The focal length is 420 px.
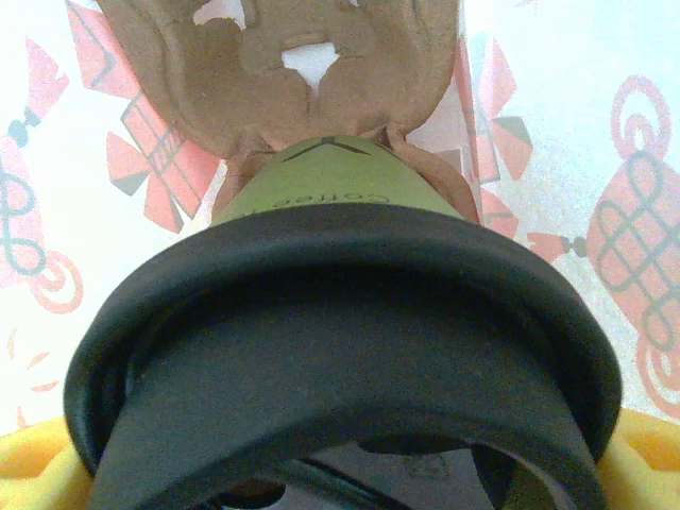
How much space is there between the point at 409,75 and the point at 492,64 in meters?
0.043

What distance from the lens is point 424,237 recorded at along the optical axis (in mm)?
60

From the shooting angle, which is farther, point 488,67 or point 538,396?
point 488,67

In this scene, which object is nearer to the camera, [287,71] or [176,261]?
[176,261]

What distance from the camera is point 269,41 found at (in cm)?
18.4

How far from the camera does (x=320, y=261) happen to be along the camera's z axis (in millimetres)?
61

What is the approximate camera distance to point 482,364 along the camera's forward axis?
0.201 feet

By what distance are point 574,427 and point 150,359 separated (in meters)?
0.072

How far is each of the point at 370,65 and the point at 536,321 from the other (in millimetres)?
147

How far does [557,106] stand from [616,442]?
169 mm

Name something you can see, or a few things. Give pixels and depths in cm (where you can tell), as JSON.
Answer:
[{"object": "brown pulp carrier tray", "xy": [288, 64], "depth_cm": 19.0}, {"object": "takeout coffee", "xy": [320, 190]}]

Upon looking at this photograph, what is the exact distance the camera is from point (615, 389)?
7.3cm

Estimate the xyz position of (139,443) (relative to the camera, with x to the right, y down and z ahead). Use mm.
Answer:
(-29, 27, 61)

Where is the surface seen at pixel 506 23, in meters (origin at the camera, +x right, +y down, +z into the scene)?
(0.074, -0.101, 0.179)

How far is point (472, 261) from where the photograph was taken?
6.2cm

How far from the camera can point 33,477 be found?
0.251 feet

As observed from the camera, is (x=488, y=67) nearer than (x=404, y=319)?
No

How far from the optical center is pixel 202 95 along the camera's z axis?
0.185 meters
